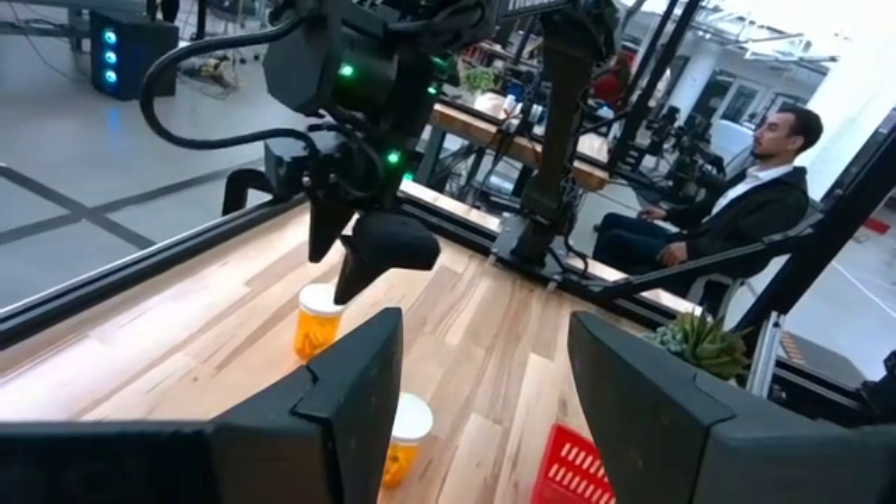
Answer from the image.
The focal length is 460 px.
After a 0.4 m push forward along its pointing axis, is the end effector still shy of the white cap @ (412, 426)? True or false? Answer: false
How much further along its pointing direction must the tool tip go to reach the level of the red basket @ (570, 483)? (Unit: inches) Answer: 8.0 in
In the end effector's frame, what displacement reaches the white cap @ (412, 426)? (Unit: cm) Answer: left by 4.0 cm; down by 18.2 cm; forward by 18.0 cm
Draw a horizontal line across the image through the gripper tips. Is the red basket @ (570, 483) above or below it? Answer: below
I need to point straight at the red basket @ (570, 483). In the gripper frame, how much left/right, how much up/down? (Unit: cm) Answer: right by 9.2 cm; down by 26.2 cm
